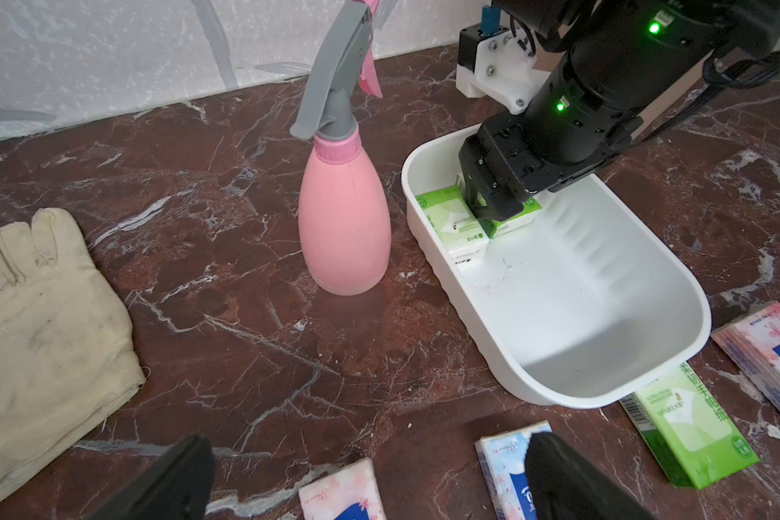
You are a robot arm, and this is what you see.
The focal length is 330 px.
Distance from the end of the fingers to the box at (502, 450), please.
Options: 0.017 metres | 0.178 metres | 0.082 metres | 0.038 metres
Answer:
0.178 metres
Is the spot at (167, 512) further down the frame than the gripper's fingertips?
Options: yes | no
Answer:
yes
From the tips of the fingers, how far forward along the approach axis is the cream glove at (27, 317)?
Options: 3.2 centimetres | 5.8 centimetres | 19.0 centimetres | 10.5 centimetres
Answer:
19.0 centimetres
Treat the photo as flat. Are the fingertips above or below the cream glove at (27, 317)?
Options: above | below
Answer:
below
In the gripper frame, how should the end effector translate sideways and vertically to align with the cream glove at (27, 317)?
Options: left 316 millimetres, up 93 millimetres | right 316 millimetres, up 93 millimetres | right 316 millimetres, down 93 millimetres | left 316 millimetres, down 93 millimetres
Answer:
left 316 millimetres, down 93 millimetres
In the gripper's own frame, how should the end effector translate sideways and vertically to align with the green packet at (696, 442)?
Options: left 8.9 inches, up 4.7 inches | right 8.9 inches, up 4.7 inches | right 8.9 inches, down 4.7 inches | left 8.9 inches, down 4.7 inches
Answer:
right 8.9 inches, down 4.7 inches
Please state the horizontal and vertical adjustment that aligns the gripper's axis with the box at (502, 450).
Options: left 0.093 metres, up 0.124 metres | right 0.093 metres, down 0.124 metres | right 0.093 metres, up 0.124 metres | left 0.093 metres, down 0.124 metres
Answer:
right 0.093 metres, down 0.124 metres
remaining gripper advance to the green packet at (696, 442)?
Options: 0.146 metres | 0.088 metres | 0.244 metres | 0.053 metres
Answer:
0.088 metres
